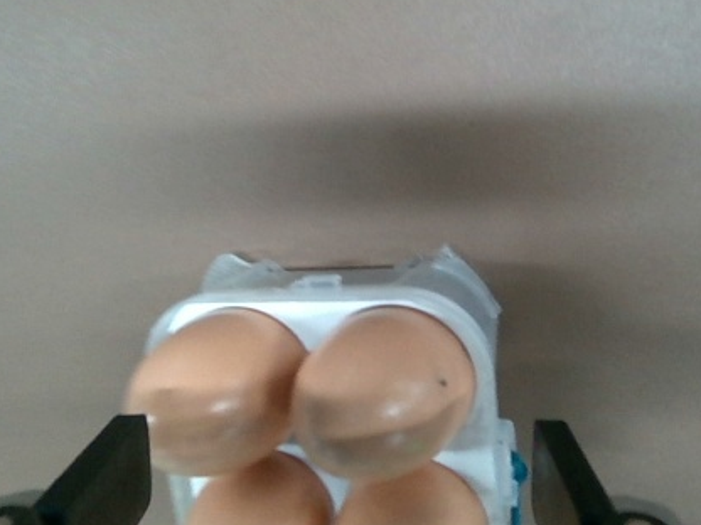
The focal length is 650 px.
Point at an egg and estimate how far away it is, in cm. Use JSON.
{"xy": [211, 387], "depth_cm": 15.8}
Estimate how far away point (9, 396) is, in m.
0.257
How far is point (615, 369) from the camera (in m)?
0.196
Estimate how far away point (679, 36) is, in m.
0.174
